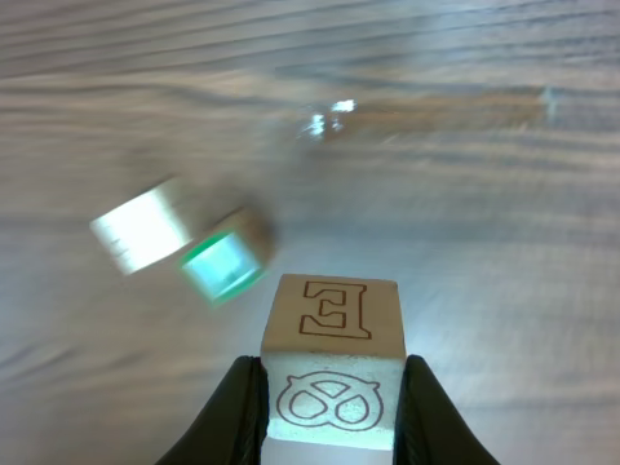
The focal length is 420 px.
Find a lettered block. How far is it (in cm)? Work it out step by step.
Location: (332, 342)
Endpoints: (261, 353), (402, 367)
Apparent size = √((402 − 261)² + (367 − 353)²) = 142 px
True size ≈ 2.9 cm
Distance = focal length × true size / apparent size = 420 × 2.9 / 142 = 8.6 cm
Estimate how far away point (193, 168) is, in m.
0.213
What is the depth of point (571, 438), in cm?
24.6
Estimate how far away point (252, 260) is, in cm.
19.6
